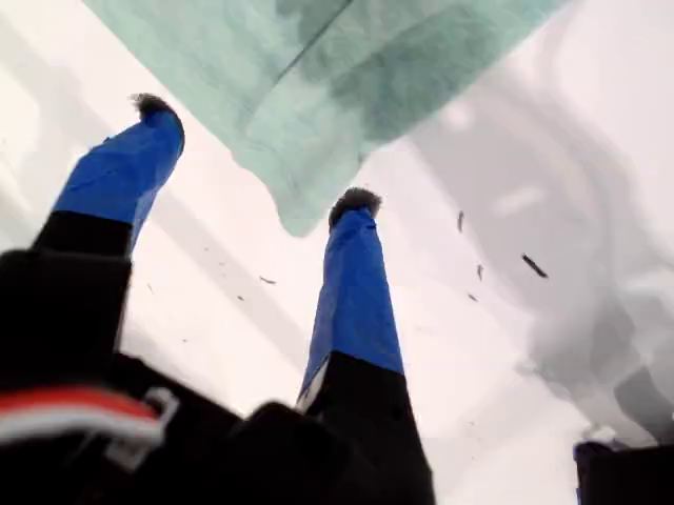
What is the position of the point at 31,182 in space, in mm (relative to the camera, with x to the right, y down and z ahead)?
(-229, -53, 395)

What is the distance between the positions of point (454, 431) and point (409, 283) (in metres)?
0.115

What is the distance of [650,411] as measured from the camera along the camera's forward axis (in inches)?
10.58

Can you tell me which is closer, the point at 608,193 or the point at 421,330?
the point at 608,193

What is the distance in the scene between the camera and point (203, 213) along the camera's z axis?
33.0 centimetres

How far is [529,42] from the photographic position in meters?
0.204

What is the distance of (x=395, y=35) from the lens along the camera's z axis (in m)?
0.227

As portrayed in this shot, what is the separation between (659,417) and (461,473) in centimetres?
13.4

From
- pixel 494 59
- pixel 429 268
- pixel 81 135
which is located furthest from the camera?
pixel 81 135

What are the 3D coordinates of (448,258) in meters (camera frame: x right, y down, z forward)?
(0.060, 0.003, 0.269)

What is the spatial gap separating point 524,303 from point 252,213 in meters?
0.163

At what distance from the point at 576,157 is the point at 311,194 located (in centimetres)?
13.2

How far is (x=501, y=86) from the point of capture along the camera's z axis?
8.44 inches

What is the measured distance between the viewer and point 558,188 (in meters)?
0.227

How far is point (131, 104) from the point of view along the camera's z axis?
1.008ft

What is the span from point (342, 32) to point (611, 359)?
20.7 cm

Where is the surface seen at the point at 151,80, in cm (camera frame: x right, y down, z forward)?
(-10.3, -9.7, 29.2)

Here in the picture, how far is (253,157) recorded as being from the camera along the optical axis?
0.957 ft

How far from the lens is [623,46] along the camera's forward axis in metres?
0.190

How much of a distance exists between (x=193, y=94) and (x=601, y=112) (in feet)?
0.664

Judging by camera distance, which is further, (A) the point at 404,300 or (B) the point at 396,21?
(A) the point at 404,300

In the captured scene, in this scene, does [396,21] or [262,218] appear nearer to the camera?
[396,21]

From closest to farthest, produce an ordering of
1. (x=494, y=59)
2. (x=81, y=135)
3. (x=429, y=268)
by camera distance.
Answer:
(x=494, y=59), (x=429, y=268), (x=81, y=135)
